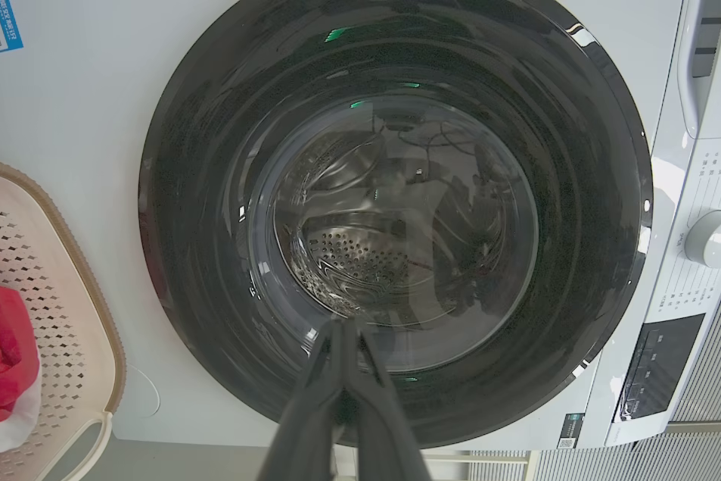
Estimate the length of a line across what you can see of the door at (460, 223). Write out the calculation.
True size ≈ 44.7 cm
Edges: (140, 223), (651, 223)
Size in pixels = 651 − 140 = 511 px
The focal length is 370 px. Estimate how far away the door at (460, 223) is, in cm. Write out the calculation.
Distance from the camera = focal length × true size / size in pixels = 370 × 44.7 / 511 = 32.4 cm
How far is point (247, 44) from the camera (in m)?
0.28
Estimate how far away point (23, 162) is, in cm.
37.2
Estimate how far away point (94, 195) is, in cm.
37.7
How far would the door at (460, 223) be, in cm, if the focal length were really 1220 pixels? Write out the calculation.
Distance from the camera = focal length × true size / size in pixels = 1220 × 44.7 / 511 = 106.7 cm
